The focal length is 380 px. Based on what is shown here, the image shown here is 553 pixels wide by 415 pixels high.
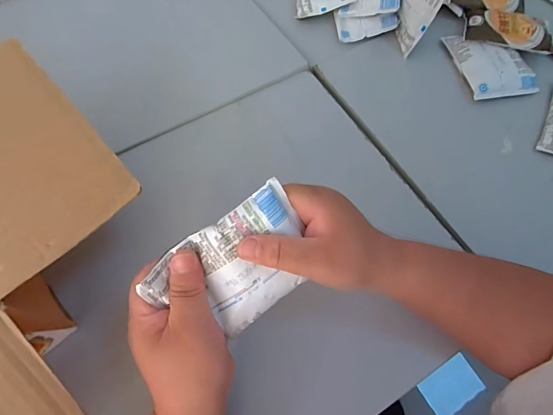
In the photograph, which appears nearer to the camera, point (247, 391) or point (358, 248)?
point (358, 248)

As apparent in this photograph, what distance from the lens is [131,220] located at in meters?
0.455

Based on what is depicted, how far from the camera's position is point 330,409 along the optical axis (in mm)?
371

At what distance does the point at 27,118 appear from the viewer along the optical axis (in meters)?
0.386

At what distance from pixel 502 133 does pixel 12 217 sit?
542mm

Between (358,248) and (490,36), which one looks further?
(490,36)

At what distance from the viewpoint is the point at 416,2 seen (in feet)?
1.633

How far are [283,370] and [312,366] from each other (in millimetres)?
30

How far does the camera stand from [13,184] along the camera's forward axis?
1.163 ft

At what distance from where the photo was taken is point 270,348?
39.7cm

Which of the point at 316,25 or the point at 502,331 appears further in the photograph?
the point at 316,25

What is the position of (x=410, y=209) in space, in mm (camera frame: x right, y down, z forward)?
(160, 3, 437)

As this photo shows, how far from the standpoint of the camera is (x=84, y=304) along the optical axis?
1.367 feet

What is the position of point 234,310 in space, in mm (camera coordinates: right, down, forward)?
(-31, 79, 302)

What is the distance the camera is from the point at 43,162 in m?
0.364

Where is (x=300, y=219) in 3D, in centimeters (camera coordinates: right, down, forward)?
(2.0, 0.9, 29.6)

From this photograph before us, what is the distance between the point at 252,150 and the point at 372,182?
0.158 metres

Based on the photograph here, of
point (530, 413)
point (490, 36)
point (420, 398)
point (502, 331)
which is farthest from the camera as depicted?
point (420, 398)

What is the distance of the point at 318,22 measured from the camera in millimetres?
589

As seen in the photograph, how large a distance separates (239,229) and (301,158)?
0.221 meters

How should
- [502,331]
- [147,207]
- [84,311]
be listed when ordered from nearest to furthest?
[502,331]
[84,311]
[147,207]

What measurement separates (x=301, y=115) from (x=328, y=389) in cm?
32.8

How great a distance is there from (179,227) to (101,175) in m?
0.128
